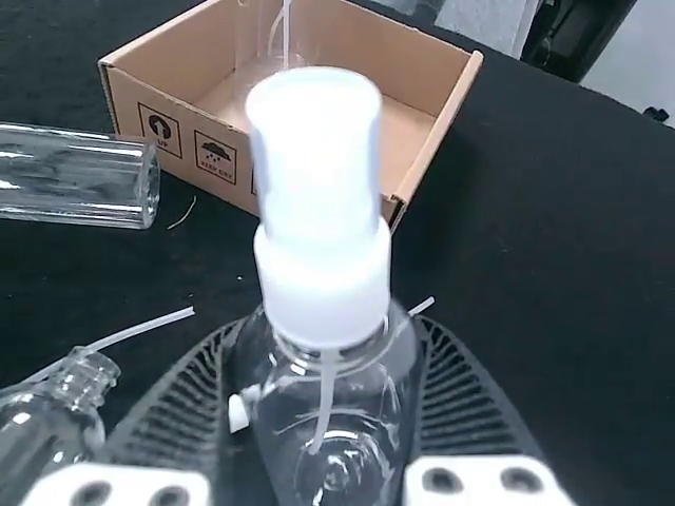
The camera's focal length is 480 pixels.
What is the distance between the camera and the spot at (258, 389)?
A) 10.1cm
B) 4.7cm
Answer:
A)
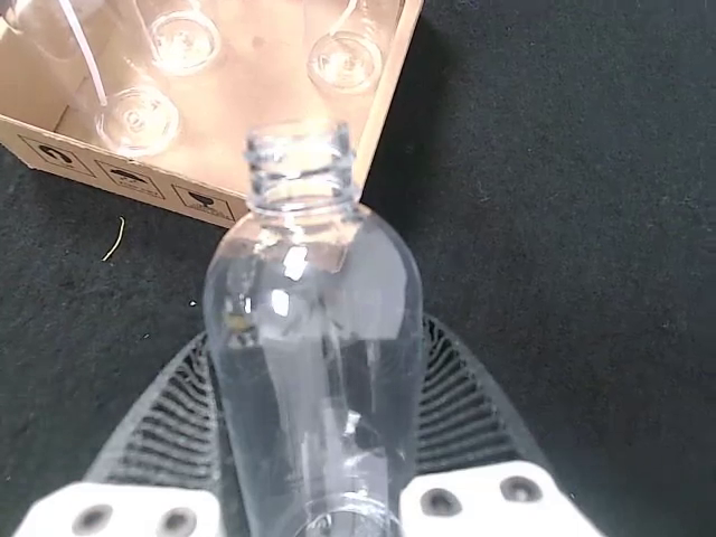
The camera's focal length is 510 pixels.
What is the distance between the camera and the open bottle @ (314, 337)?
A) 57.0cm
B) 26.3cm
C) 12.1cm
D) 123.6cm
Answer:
C)
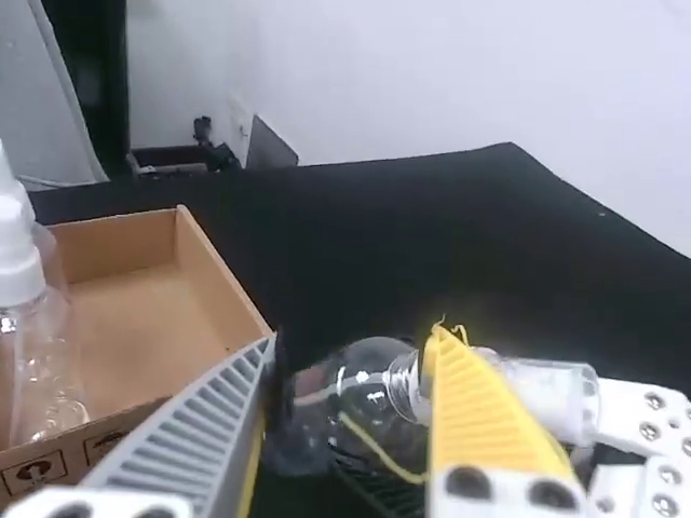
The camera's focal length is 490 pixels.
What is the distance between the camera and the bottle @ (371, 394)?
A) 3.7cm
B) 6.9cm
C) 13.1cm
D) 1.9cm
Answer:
C)
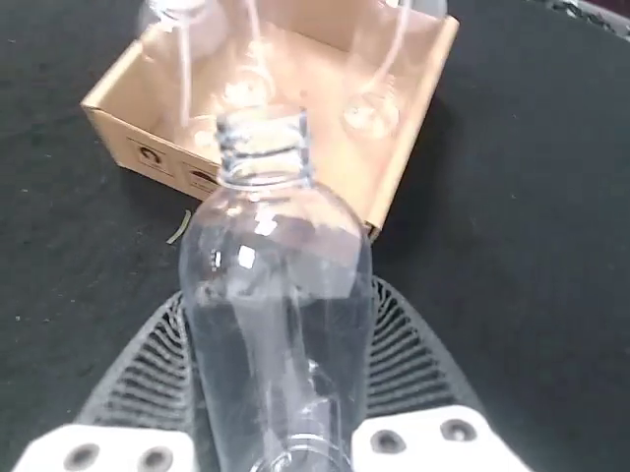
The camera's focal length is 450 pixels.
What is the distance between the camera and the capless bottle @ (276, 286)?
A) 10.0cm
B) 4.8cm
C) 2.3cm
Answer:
A)
